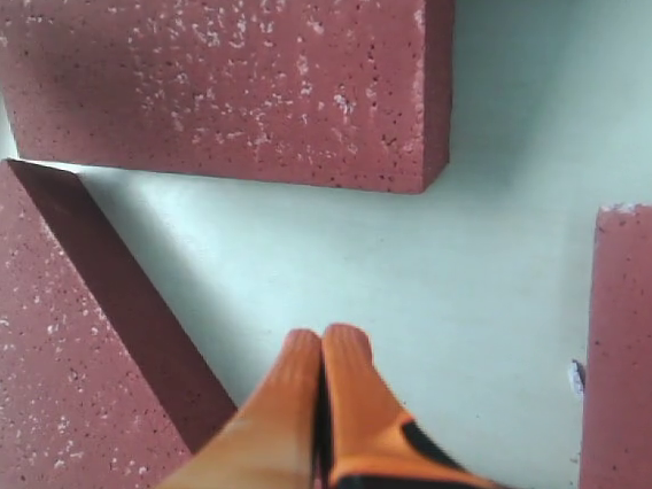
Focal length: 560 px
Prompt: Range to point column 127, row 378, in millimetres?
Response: Approximately 276 mm.

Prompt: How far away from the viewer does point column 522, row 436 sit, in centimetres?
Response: Approximately 25.0 cm.

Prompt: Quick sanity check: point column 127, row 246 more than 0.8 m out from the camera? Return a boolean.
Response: False

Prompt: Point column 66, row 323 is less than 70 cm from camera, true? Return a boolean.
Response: True

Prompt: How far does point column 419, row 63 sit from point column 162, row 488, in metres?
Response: Approximately 0.174 m.

